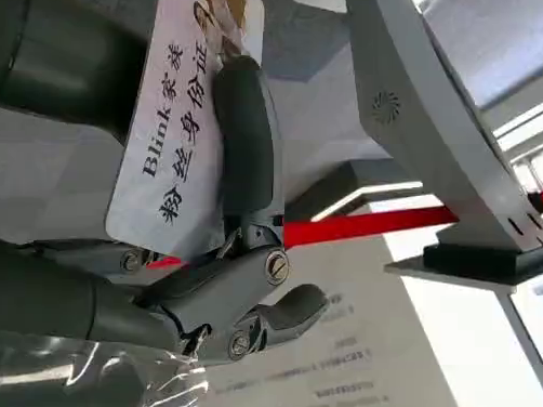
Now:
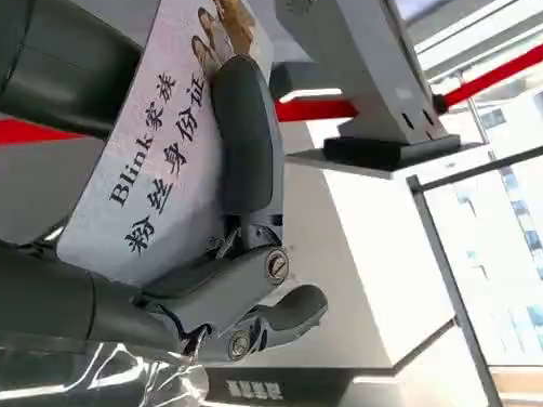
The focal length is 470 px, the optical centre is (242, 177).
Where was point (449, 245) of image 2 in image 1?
[542, 349]
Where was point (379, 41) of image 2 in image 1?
[471, 145]
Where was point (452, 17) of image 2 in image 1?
[519, 108]
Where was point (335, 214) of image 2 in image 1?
[413, 315]
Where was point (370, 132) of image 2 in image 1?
[475, 239]
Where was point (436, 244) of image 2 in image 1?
[527, 346]
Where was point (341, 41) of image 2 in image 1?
[433, 148]
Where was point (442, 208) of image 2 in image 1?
[529, 305]
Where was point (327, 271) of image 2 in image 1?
[408, 378]
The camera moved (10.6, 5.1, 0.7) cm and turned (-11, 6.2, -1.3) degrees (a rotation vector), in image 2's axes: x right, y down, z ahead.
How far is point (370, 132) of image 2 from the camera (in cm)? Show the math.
Match in image 1: (475, 239)
Lens distortion: small
Without the rotation = (475, 239) rotated by (11, -6.2, 1.3) degrees = (413, 152)
Disparity in x = 413 - 370 = 43 px
Pixels from centre = 413 - 242 = 171 px
Depth = (focal length * move right - pixels from centre * move ahead) / disparity = (470 * 10.6 - 171 * 0.7) / 43 = (4982 - 119.7) / 43 = 4862.3 / 43 = 113.1 cm
